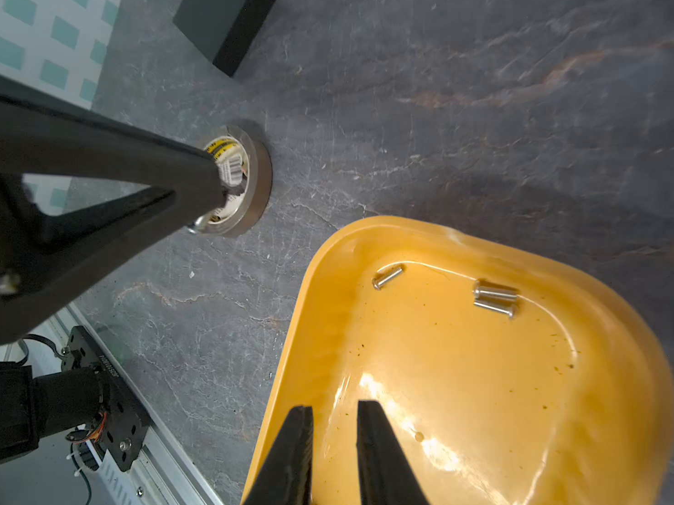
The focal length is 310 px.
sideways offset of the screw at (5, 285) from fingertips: 9.4 centimetres to the left
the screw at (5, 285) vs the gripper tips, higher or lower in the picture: Higher
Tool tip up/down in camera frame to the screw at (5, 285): Up
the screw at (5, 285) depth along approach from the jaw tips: 1.1 centimetres
